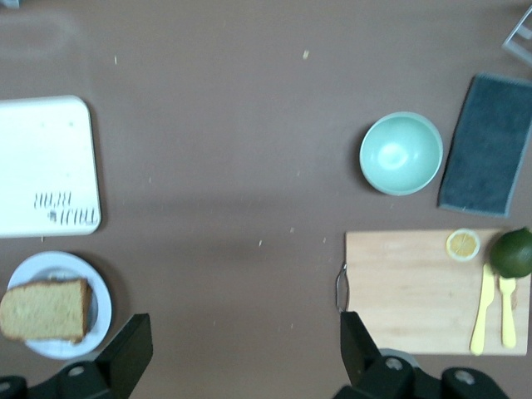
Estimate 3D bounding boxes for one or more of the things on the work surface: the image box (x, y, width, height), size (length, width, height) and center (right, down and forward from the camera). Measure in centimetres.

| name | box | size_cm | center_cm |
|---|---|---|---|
| mint green bowl | [360, 112, 83, 83] | [13.6, 12.8, 4.9] | [23.1, -7.8, 56.0] |

